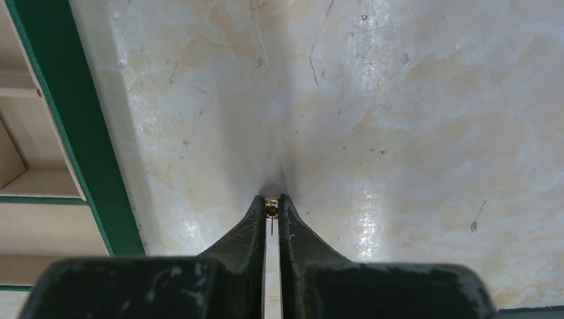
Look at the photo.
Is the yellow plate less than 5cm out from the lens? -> not visible
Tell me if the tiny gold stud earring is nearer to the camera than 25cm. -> yes
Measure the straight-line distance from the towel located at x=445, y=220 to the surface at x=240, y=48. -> no towel visible
